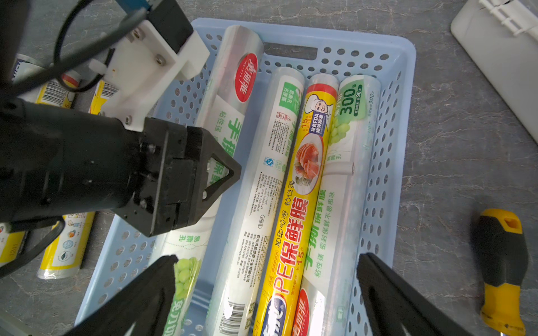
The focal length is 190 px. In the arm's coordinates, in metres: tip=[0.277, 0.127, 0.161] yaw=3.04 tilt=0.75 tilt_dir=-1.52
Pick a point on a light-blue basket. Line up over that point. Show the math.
Light-blue basket: at (405, 58)
Spot straight below the gripper: (280, 243)
Offset right in the picture: about 0.129 m
Offset up in the picture: about 0.168 m
Picture right, in the arm's axes = (cos(yaw), sin(yaw)) = (cos(3.04), sin(3.04)) = (-0.995, 0.101)
Picture up, in the arm's axes = (-sin(yaw), cos(yaw)) = (-0.101, -0.995)
Move = offset right * picture right + offset up * picture up = 0.129 * (-0.995, 0.101) + 0.168 * (-0.101, -0.995) = (-0.145, -0.154) m
Target = tip + move = (0.277, 0.127) + (-0.145, -0.154) = (0.132, -0.027) m
Distance to move = sqrt((-0.145)^2 + (-0.154)^2) = 0.212 m
Lined up before the move (within 0.02 m)? 0.212 >= 0.02, so no
